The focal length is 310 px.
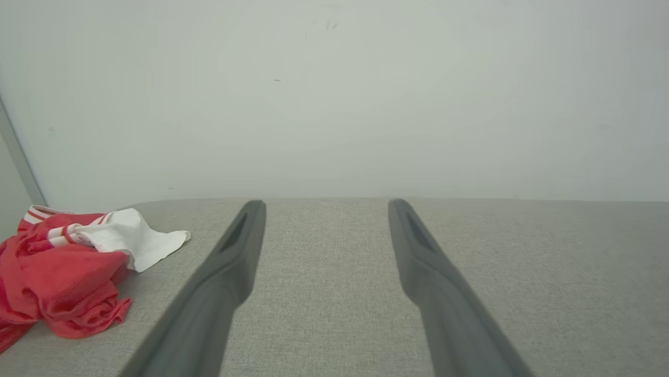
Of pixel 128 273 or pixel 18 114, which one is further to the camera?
pixel 18 114

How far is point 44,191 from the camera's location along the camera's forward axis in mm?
741

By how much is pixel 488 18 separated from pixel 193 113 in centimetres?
59.2

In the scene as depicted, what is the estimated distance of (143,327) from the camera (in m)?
0.27

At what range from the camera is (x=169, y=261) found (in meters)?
0.35

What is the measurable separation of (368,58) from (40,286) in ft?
1.80

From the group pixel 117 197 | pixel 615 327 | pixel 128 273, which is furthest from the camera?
pixel 117 197

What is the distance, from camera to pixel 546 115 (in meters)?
0.60

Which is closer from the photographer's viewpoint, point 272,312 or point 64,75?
point 272,312

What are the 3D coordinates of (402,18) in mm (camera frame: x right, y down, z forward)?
(121, -302, 541)

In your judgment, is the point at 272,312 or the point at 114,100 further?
the point at 114,100

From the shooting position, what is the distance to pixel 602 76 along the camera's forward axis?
0.56m

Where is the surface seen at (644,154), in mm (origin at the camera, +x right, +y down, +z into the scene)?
(659, -72, 622)

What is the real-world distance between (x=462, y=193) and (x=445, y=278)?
66.3 cm

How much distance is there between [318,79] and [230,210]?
0.987ft

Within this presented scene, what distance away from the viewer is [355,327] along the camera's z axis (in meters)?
0.26

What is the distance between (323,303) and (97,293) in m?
0.20

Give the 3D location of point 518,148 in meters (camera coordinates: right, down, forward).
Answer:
(0.381, -0.084, 0.631)

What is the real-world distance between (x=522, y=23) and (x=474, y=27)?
0.09m

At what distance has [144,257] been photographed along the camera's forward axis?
0.35 m

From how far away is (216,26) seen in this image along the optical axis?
22.17 inches

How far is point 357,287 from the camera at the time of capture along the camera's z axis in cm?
29.8

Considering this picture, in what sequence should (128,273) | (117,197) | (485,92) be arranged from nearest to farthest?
1. (128,273)
2. (485,92)
3. (117,197)
